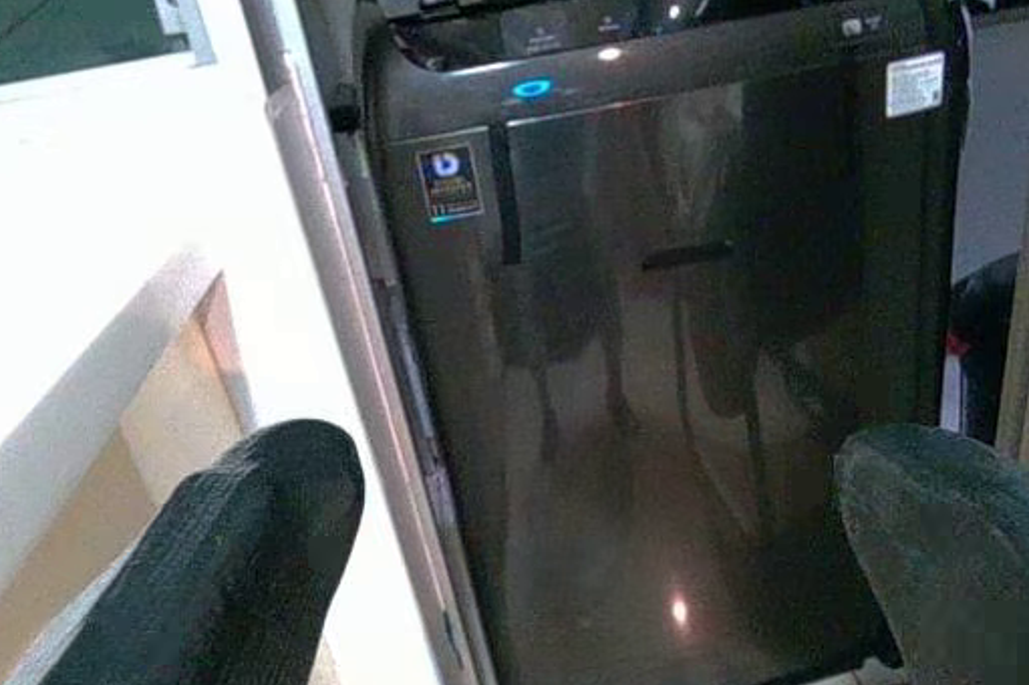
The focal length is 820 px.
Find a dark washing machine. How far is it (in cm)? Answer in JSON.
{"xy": [731, 107], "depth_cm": 70.5}
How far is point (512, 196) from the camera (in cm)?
69.7
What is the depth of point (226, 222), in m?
0.502
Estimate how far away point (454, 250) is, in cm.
71.2
